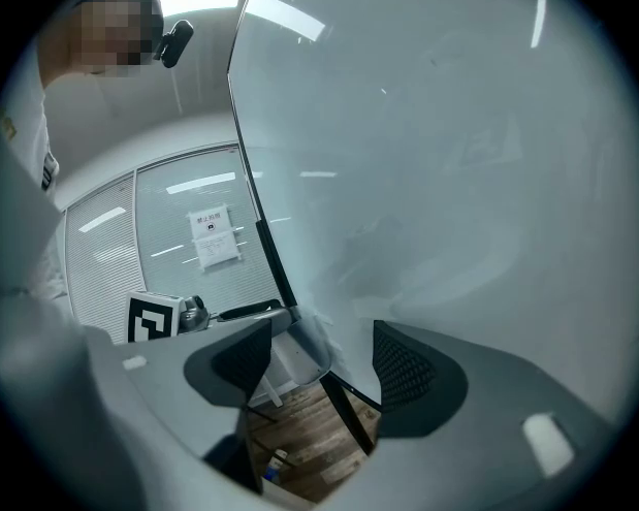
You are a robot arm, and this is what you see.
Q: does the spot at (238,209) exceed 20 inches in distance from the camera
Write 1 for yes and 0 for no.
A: 1
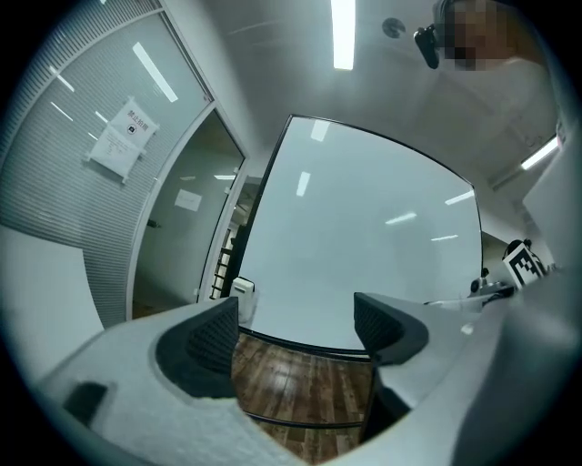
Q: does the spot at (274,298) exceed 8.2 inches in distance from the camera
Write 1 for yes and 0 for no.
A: 1
